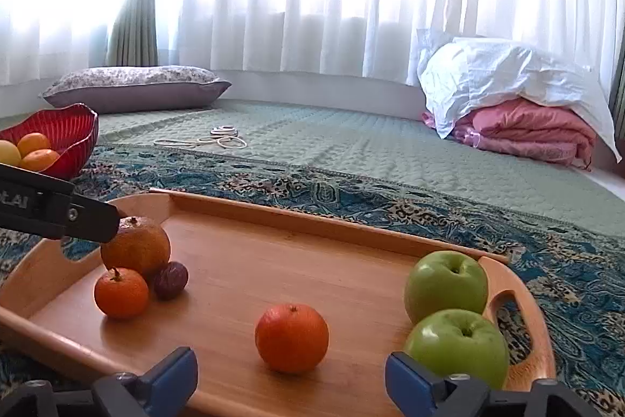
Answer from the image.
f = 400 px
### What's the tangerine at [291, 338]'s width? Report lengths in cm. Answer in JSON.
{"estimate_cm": 4.0}

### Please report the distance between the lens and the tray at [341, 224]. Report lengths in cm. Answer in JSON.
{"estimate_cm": 37.8}

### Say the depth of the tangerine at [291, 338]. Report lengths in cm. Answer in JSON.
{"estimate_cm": 20.6}

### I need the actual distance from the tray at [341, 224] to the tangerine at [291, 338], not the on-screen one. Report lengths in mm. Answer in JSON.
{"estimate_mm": 192}

